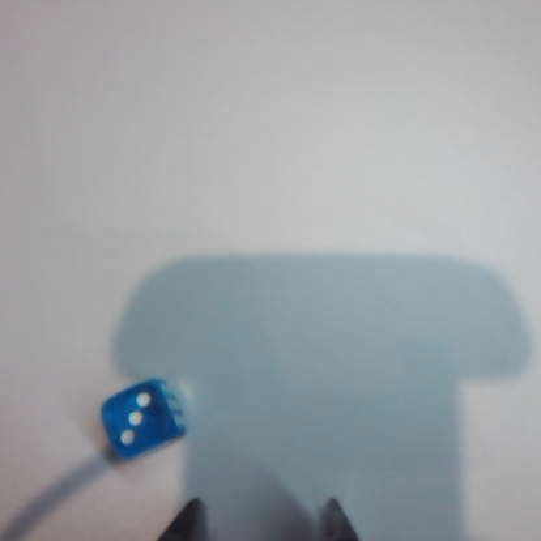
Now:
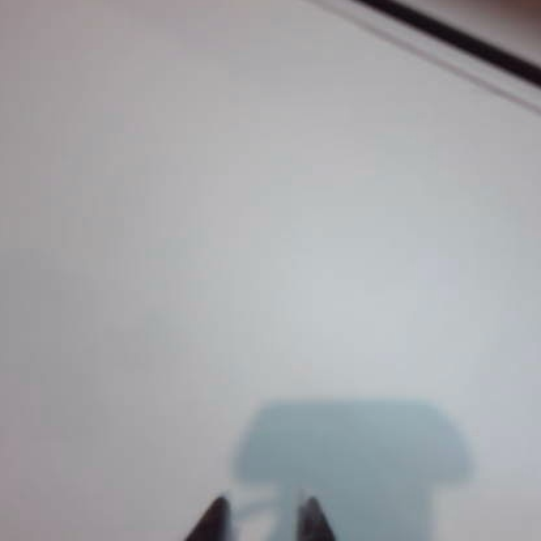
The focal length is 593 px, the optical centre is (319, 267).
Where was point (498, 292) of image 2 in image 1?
out of view
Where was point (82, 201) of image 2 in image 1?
out of view
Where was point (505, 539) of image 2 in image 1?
out of view
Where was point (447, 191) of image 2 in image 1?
out of view
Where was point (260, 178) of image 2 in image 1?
out of view
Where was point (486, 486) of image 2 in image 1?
out of view
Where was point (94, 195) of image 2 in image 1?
out of view
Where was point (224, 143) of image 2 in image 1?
out of view
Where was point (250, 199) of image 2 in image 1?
out of view
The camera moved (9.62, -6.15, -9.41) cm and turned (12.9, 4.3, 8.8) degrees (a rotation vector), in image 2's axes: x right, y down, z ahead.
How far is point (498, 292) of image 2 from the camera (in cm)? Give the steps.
Match in image 1: out of view, so can't triangulate
Estimated depth ≈ 26.3 cm
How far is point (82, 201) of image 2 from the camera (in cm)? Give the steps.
Match in image 1: out of view, so can't triangulate
Estimated depth ≈ 28.5 cm
